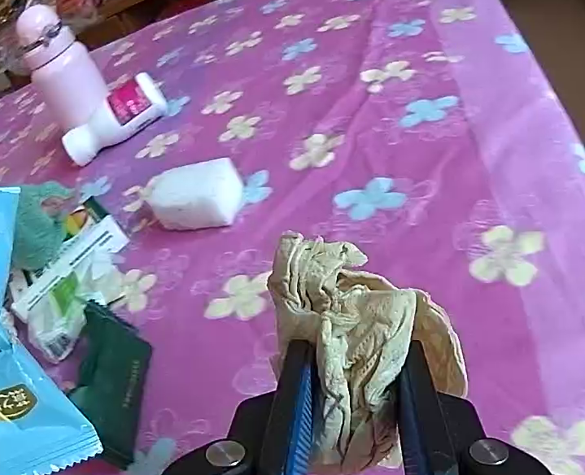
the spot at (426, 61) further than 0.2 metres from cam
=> Yep.
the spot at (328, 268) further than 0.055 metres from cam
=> Yep.
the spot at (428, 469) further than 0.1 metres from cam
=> Nope.
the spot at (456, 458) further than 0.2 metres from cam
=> Nope.
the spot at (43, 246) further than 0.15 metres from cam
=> Yep.
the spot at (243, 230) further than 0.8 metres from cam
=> Nope.
